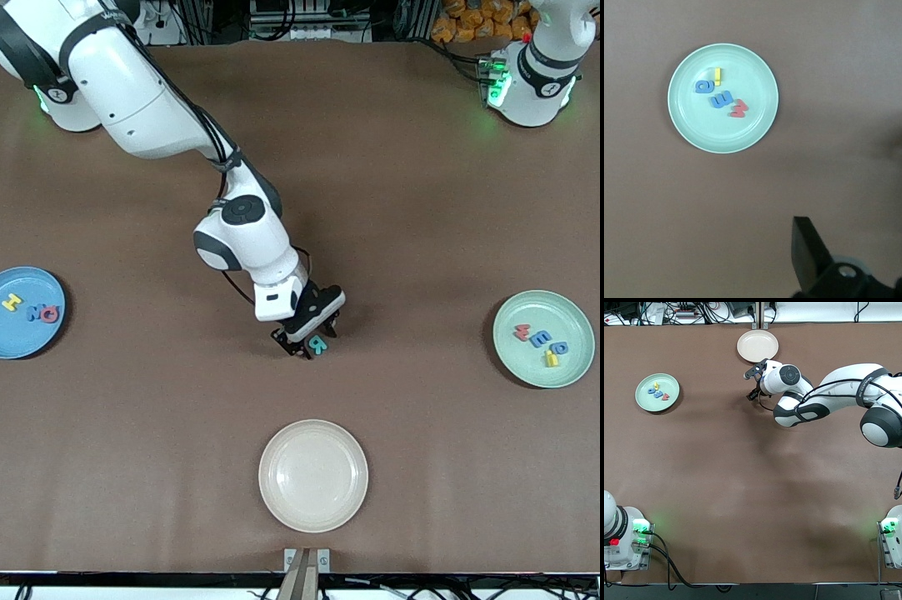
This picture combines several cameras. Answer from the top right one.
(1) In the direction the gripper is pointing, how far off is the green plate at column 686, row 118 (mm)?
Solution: approx. 444 mm
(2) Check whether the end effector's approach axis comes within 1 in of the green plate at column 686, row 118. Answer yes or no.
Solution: no
